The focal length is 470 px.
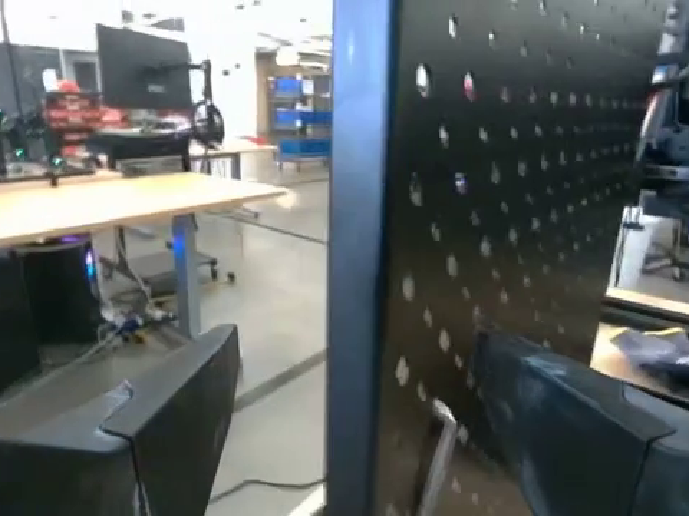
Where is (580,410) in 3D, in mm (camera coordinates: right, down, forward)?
(35, 23, 72)

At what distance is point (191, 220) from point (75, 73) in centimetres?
140.4

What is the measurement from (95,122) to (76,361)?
1.26 meters

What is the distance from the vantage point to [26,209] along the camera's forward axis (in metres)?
1.50

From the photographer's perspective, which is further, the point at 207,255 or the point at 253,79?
the point at 253,79

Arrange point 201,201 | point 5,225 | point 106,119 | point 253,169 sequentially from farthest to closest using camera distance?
point 253,169 > point 106,119 > point 201,201 > point 5,225

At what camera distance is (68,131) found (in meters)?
2.34

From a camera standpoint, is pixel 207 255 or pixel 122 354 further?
pixel 207 255

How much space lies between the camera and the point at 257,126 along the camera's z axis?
442.4 centimetres

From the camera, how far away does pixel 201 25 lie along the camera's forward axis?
12.857ft

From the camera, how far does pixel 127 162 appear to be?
7.421ft

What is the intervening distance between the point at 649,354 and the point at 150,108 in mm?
2434

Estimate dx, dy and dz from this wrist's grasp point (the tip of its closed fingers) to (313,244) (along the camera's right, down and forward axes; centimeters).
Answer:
(-27.8, -13.8, 392.1)

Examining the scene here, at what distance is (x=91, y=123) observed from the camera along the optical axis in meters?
2.39

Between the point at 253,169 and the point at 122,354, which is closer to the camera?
the point at 122,354

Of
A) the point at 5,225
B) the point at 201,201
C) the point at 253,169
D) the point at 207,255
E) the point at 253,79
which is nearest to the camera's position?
the point at 5,225

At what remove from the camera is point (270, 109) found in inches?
175.05

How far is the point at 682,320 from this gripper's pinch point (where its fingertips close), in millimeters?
791

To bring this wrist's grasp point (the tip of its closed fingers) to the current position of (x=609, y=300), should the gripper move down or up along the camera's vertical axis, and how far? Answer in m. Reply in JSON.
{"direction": "down", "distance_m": 0.049}

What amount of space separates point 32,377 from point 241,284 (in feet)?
4.59

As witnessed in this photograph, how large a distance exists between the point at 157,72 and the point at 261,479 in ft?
6.76

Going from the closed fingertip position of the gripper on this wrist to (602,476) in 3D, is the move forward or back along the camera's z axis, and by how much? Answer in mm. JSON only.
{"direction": "back", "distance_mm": 42}

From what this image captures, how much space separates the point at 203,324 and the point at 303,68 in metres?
3.00

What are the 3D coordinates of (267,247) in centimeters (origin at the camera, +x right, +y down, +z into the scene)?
(-65.5, -9.1, 390.6)

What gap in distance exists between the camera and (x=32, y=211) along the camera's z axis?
150.4 centimetres

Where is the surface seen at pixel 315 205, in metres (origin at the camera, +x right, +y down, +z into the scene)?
(-0.347, -0.599, 5.328)

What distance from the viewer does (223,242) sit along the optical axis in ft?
12.89
